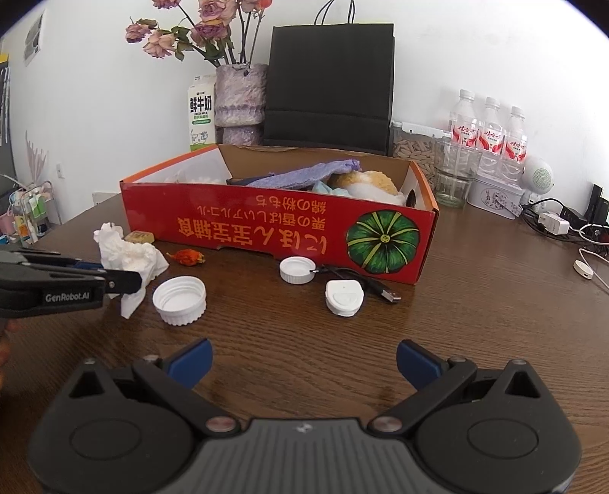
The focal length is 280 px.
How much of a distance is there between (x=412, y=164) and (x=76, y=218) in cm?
56.1

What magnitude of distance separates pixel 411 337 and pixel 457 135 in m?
0.480

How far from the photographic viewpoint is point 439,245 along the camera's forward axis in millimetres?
311

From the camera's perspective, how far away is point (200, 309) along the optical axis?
19.3cm

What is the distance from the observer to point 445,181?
431 mm

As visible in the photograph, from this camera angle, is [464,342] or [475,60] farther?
[475,60]

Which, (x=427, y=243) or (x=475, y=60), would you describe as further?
(x=475, y=60)

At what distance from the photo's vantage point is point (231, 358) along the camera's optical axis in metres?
0.169

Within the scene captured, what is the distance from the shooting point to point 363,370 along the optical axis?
0.541 ft

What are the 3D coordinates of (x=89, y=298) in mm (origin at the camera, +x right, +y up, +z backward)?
(-127, -14, -131)

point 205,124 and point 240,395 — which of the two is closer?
point 240,395

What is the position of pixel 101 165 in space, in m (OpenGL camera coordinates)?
(-0.876, 0.470, -0.909)

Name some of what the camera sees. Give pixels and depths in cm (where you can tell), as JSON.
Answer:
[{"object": "bench", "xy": [476, 304], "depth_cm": 22.0}, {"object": "black USB cable", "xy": [379, 289]}]

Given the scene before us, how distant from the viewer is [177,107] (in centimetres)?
68.3

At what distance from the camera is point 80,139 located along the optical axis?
2.882ft

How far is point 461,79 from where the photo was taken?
432 mm

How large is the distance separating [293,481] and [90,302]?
0.514 feet

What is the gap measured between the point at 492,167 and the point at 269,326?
568mm
